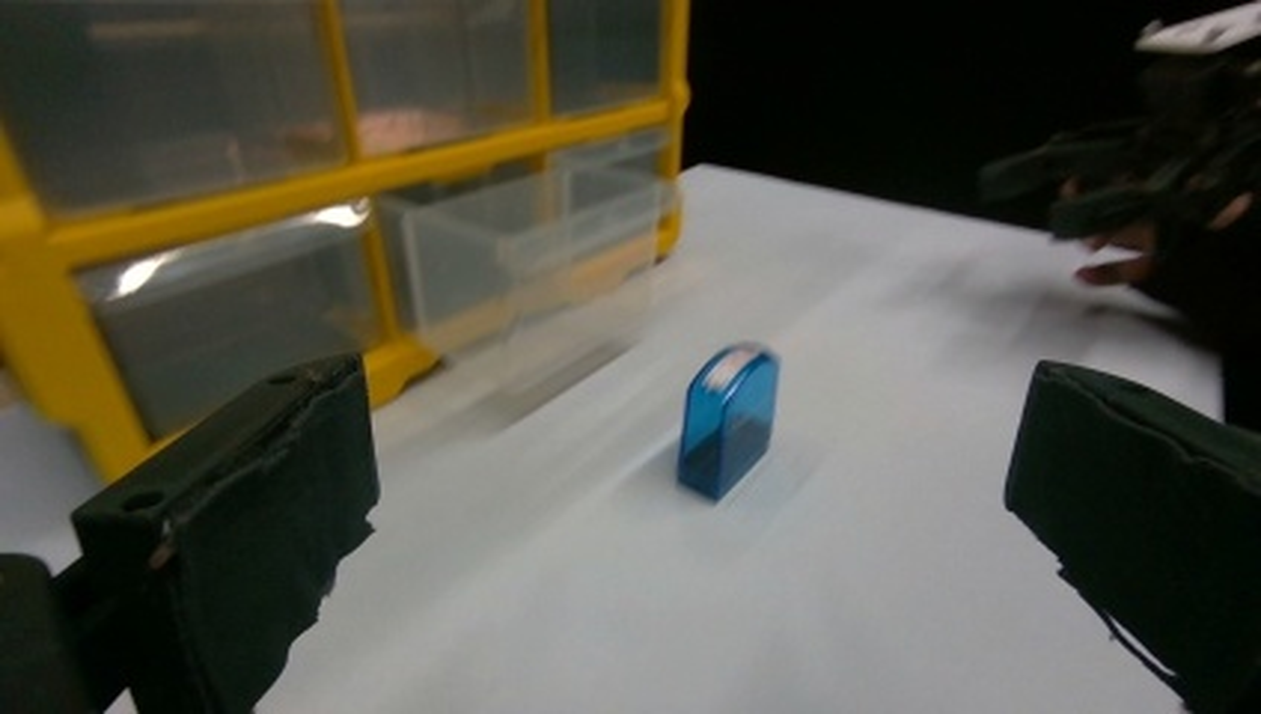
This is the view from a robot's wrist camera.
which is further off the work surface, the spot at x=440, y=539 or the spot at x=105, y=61 spot at x=105, y=61
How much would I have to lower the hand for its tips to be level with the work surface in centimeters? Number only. 13.6
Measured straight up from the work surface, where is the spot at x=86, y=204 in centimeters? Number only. 12.6
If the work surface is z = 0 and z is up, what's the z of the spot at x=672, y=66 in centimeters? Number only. 14.3
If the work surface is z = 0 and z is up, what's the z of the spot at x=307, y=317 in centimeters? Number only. 5.7
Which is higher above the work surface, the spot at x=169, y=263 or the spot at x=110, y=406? spot at x=169, y=263
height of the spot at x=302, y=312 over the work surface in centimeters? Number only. 6.0
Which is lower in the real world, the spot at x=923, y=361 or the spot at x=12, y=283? spot at x=923, y=361
